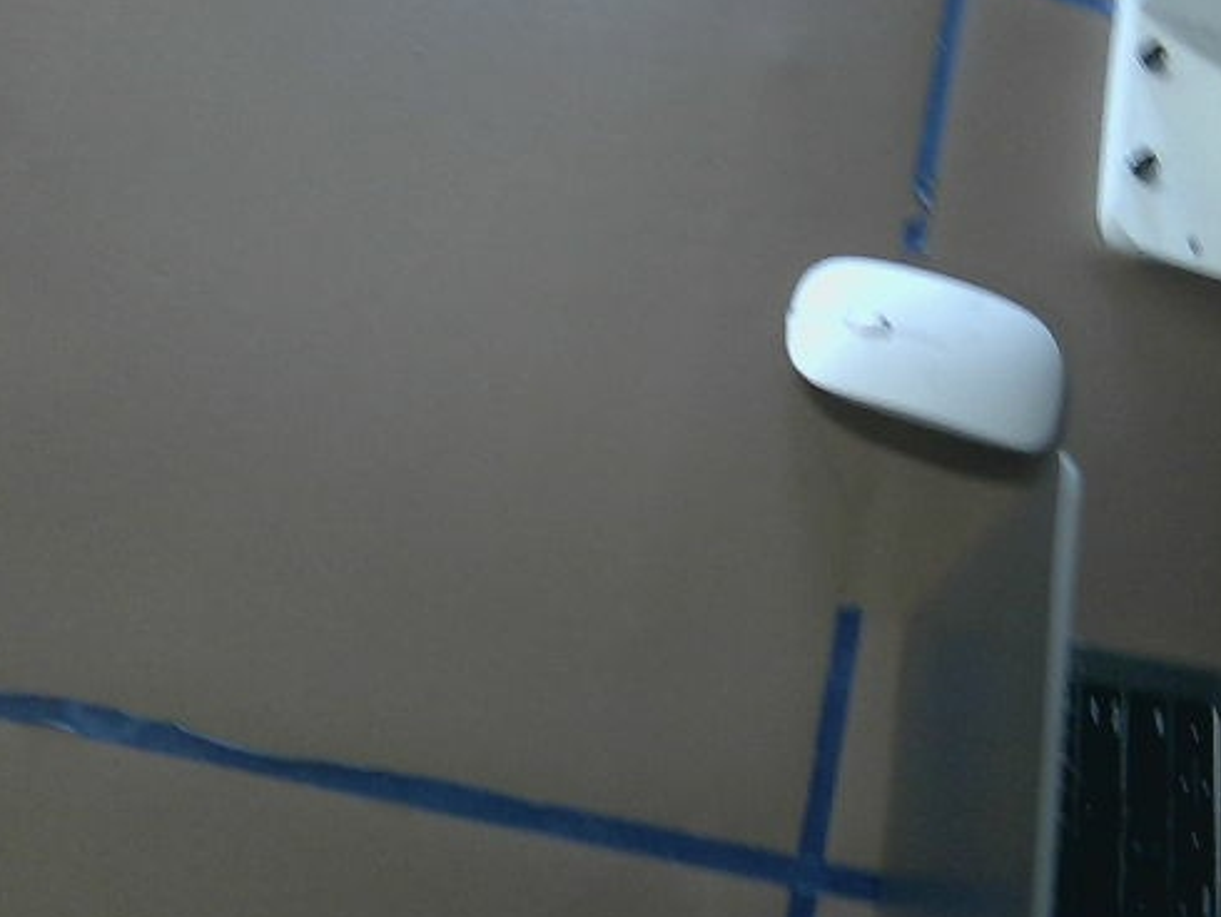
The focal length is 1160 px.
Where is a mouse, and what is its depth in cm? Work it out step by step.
Location: (903, 340)
Edges: (790, 303), (1062, 391)
Apparent span = √((1062 - 790)² + (391 - 303)²) = 286 px
Real span ≈ 11.1 cm
Depth = focal length × real span / apparent span = 1160 × 11.1 / 286 = 45.0 cm
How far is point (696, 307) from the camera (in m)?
0.436
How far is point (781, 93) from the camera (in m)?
0.479
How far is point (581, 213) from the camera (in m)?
0.438
